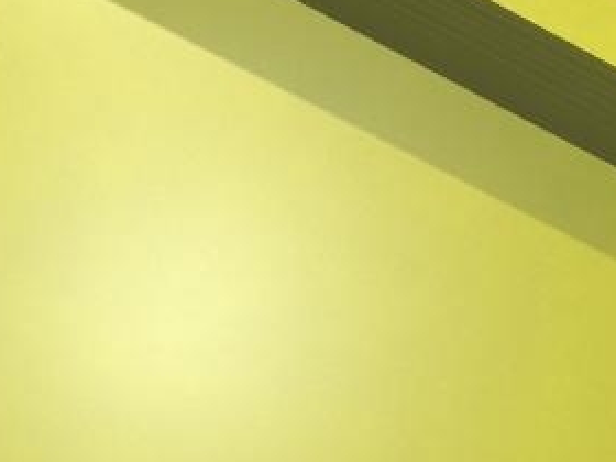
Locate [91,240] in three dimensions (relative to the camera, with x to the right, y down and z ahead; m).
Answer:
(-0.035, 0.002, 0.126)

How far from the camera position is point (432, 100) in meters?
0.135

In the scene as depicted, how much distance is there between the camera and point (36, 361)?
0.409 feet

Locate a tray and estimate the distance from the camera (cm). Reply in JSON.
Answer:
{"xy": [232, 298], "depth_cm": 12.9}

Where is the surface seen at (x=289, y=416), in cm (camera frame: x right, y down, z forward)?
(-0.3, 3.1, 13.0)

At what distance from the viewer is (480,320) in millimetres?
134

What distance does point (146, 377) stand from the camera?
0.127 metres

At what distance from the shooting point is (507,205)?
0.136 m

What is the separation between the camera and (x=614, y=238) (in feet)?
0.452

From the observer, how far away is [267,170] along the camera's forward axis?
0.428 feet

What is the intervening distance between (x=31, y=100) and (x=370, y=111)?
0.178ft

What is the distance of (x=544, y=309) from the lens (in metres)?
0.136
